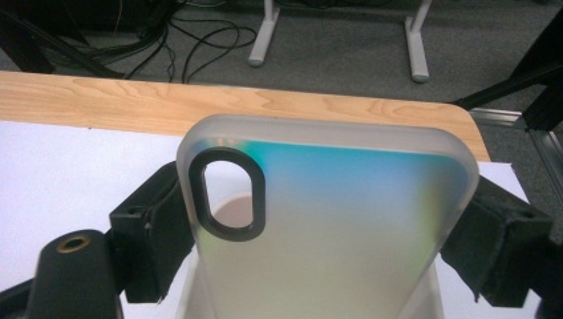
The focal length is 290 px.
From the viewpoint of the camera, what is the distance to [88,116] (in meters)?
0.326

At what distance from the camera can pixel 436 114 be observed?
32.4cm

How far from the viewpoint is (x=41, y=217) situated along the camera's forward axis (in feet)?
0.762

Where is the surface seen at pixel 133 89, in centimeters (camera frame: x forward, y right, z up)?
(35.1, -18.0, 8.4)

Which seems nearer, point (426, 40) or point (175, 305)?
point (175, 305)

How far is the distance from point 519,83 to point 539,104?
21.6 cm

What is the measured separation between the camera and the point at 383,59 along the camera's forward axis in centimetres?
141.1

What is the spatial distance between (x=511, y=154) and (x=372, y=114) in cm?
110.1

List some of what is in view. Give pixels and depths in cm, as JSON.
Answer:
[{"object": "frosted phone case", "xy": [345, 219], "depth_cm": 7.0}]

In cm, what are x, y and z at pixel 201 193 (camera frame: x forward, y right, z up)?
(7.0, -1.9, -0.8)

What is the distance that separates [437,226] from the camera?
0.229ft

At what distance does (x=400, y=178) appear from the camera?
63mm

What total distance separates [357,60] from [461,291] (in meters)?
1.356

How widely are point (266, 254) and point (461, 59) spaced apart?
1.686 m

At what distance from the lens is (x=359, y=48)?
1.461 m

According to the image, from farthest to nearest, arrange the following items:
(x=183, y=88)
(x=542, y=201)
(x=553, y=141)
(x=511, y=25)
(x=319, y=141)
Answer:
1. (x=511, y=25)
2. (x=553, y=141)
3. (x=542, y=201)
4. (x=183, y=88)
5. (x=319, y=141)

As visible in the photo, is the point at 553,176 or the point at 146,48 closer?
the point at 553,176

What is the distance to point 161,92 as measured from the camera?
0.348 m
